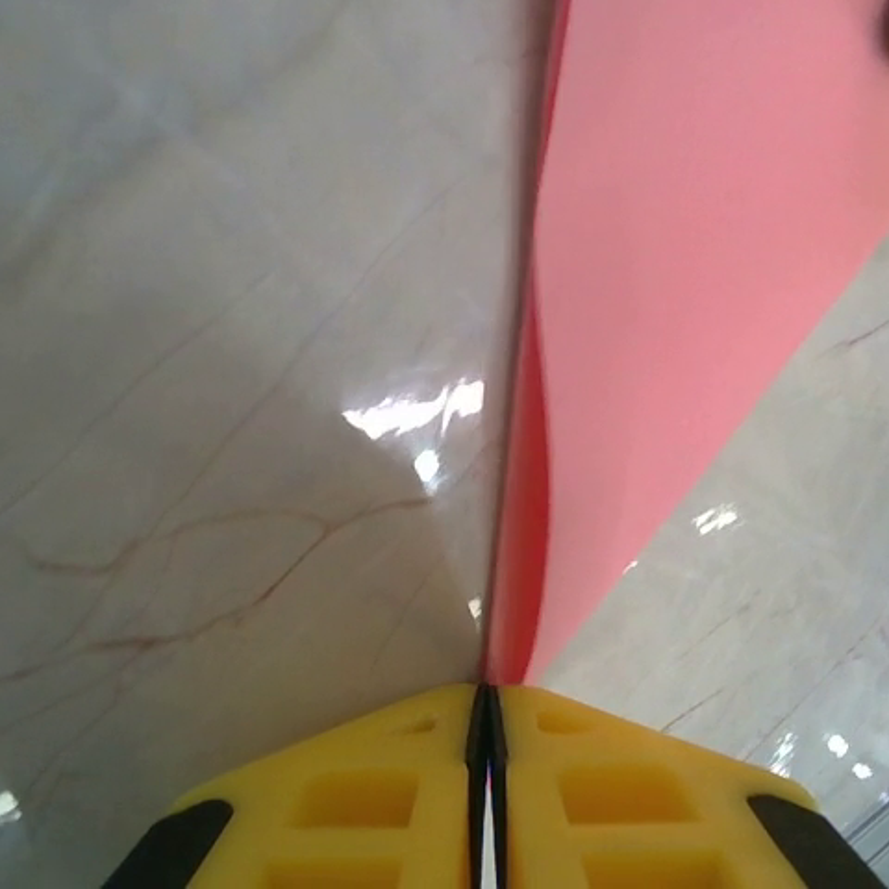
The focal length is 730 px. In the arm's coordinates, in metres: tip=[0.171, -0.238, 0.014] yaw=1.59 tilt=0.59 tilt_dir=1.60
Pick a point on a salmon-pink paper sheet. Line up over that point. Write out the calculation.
Salmon-pink paper sheet: at (738, 147)
Spot straight below the gripper: (479, 716)
Offset right in the image: about 0.033 m
Offset up in the image: about 0.067 m
Image right, in the arm's axes = (cos(yaw), sin(yaw)) = (cos(1.59), sin(1.59)) = (-0.019, 1.000)
Image up, in the arm's axes = (-sin(yaw), cos(yaw)) = (-1.000, -0.019)
Move = offset right * image right + offset up * image up = 0.033 * (-0.019, 1.000) + 0.067 * (-1.000, -0.019) = (-0.068, 0.032) m
Target = tip + move = (0.171, -0.238) + (-0.068, 0.032) = (0.103, -0.206) m
Distance to move = sqrt((-0.068)^2 + 0.032^2) = 0.075 m
Already lined up (within 0.02 m)? 0.075 >= 0.02, so no
